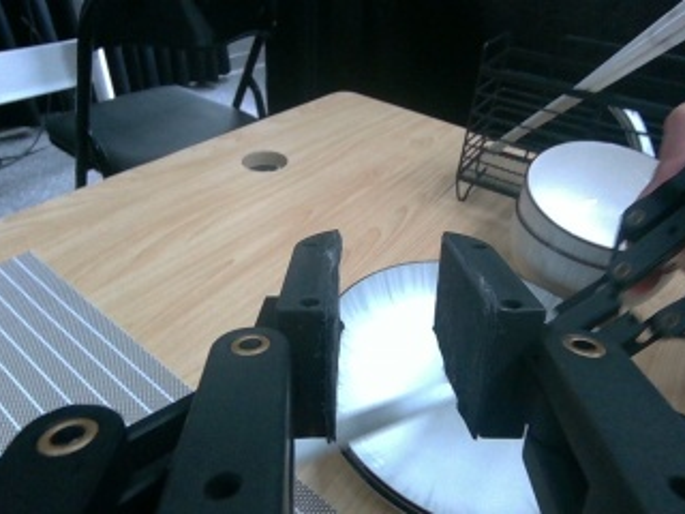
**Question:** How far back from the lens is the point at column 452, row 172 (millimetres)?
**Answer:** Around 515 millimetres.

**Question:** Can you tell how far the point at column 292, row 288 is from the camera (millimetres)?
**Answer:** 80 millimetres or so.

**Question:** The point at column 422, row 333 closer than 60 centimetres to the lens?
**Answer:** yes

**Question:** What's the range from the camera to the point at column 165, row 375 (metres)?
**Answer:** That's 0.284 metres.

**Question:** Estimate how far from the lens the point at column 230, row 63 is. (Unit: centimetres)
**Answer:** 254.4 centimetres, roughly.

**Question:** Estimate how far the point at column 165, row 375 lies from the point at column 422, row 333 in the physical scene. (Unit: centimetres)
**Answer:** They're about 16.4 centimetres apart.

